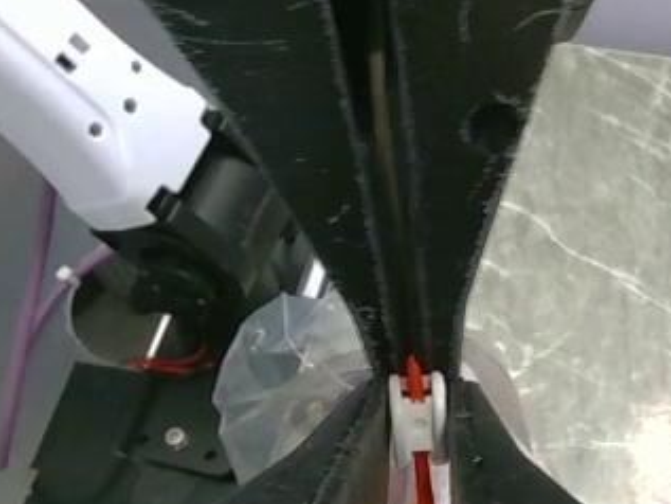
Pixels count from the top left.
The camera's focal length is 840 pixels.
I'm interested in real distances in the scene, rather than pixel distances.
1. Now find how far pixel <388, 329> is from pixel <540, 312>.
36.4 centimetres.
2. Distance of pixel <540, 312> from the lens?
48.4 centimetres.
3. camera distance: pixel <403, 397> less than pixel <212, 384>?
Yep.
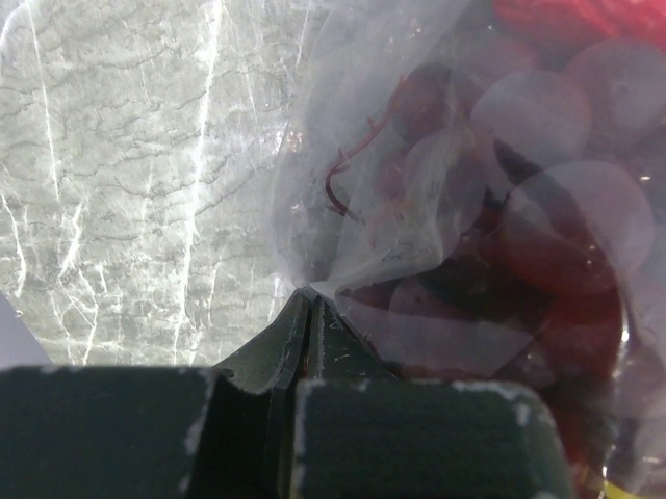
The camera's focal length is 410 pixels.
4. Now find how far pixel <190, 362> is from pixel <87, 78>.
13.1 centimetres.
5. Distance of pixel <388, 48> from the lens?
11.1 centimetres.
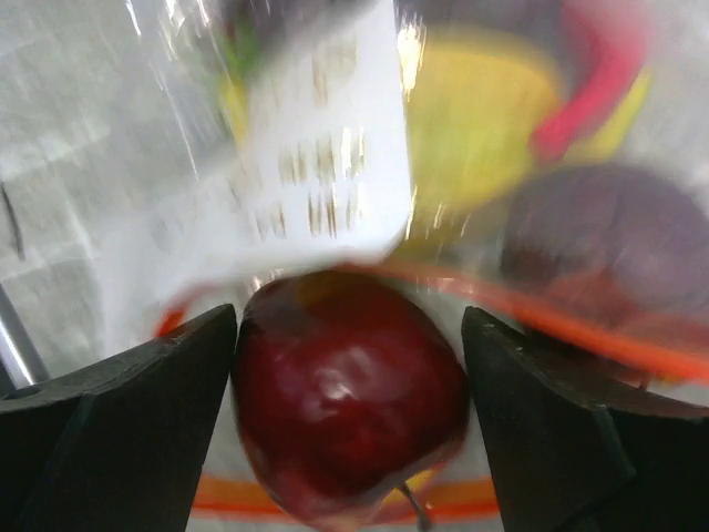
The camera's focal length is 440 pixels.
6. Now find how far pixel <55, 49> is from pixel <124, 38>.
4.3 centimetres.
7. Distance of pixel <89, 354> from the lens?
21.0 centimetres.
